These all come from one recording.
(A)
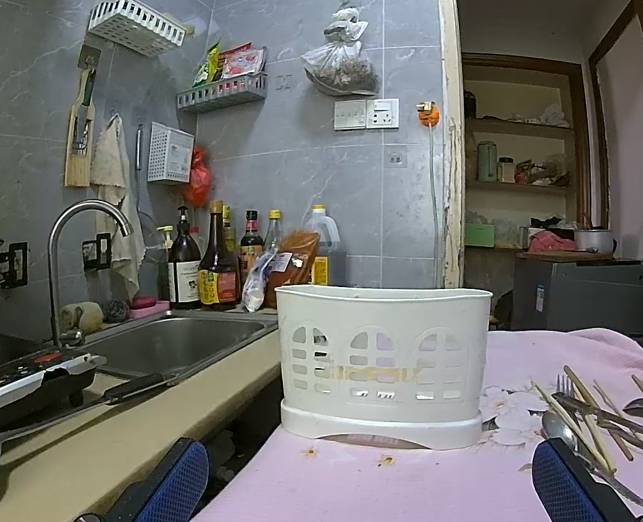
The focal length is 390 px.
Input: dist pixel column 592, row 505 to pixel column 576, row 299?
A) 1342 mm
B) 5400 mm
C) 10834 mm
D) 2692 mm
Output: A
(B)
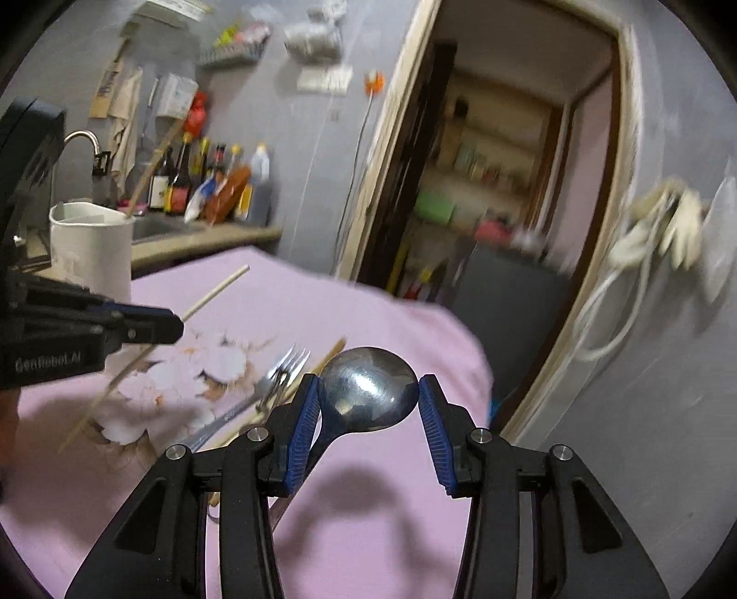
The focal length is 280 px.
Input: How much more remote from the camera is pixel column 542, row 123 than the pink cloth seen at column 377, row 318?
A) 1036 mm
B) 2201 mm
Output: A
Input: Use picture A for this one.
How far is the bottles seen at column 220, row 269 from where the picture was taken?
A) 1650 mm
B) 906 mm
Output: B
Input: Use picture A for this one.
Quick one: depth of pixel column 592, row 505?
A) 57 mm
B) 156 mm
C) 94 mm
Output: A
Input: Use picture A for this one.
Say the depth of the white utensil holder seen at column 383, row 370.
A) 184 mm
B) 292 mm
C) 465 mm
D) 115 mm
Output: B
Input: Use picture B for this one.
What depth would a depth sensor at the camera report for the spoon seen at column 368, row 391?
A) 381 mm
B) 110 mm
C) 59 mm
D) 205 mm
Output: B
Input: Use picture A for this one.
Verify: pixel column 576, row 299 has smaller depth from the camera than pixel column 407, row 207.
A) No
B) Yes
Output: A
